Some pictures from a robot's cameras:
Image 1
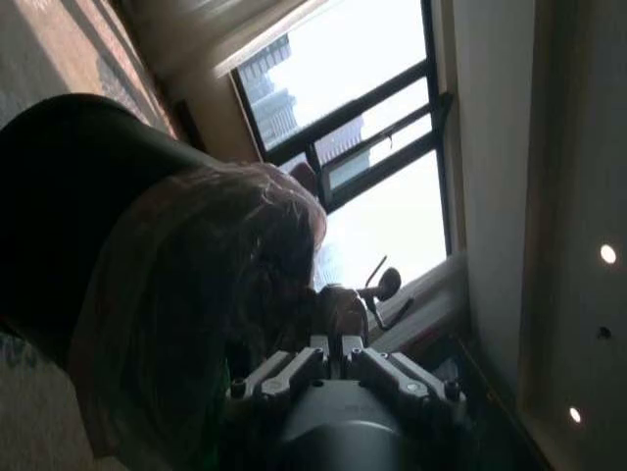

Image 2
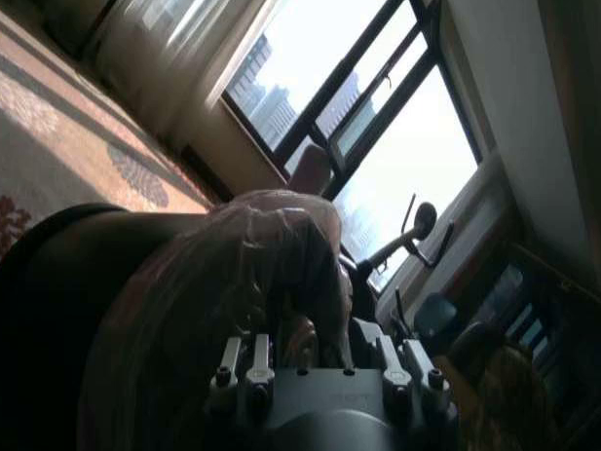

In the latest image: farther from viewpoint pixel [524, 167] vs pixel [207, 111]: pixel [524, 167]
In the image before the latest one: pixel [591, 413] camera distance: 287 centimeters
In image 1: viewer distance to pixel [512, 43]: 212 centimeters
